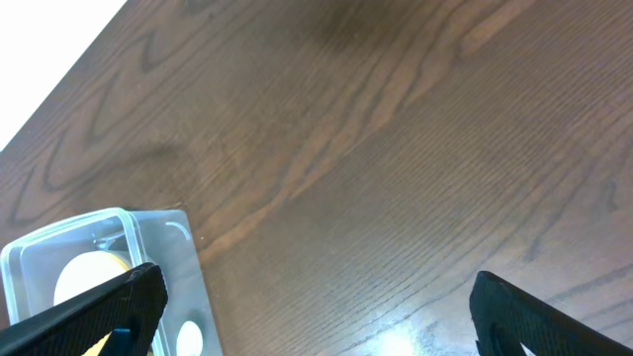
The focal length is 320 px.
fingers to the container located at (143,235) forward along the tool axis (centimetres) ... 18.1
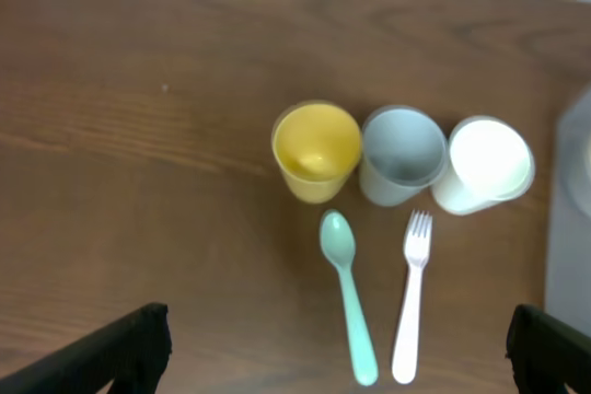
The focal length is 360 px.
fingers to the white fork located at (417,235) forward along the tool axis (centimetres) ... 24.3
